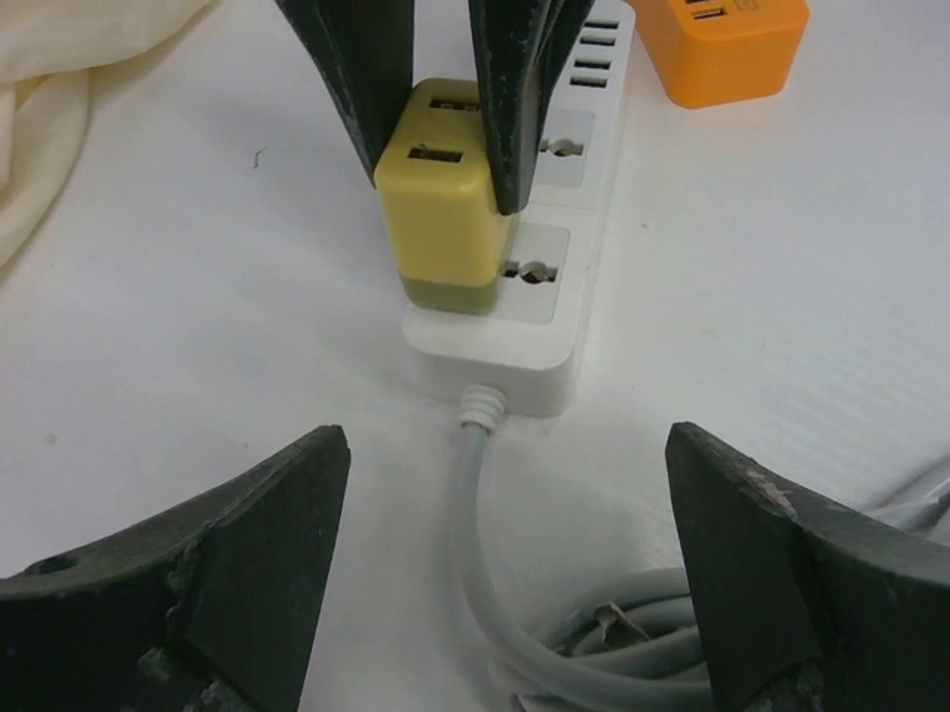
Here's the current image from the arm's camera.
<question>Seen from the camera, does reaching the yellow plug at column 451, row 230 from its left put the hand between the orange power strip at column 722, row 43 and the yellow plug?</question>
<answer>no</answer>
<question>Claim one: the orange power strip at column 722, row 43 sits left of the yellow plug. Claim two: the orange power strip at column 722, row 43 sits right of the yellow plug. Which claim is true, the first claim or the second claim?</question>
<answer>the second claim</answer>
